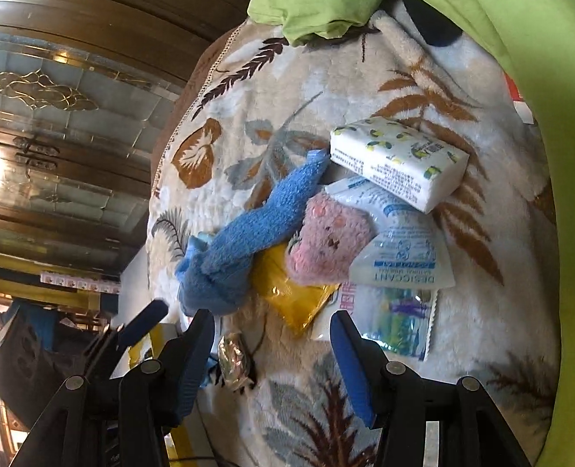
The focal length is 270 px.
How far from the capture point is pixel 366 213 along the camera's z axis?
0.489 feet

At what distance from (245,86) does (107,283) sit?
8.685 ft

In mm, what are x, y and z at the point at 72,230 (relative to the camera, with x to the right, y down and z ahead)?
(-1603, -53, 1548)

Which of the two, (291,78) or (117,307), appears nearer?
(291,78)

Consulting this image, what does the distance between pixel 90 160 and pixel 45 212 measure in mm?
710

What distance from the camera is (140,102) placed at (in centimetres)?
87.7

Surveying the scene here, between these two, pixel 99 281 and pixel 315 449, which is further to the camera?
pixel 99 281

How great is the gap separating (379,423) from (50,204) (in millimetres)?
1940

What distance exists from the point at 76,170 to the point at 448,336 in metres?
1.57

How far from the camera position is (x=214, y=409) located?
0.816ft

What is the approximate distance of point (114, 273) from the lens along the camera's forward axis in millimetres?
2357

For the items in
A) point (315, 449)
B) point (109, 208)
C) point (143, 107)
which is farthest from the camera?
point (109, 208)

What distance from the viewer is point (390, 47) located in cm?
17.9

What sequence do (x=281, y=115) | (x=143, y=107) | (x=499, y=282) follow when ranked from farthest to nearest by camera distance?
(x=143, y=107), (x=281, y=115), (x=499, y=282)

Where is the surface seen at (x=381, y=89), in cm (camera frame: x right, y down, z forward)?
(7.7, -11.6, 18.5)

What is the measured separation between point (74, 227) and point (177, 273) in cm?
190.8

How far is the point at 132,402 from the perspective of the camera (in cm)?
5.3

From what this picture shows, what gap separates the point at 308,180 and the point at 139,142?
1190 mm

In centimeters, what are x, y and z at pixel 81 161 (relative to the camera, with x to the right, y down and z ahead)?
(-102.5, -38.8, 102.8)

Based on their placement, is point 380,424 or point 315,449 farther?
point 315,449

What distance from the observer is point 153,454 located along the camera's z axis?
3.9 centimetres

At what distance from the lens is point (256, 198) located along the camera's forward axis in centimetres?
25.7

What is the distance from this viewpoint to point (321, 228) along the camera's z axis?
156 millimetres
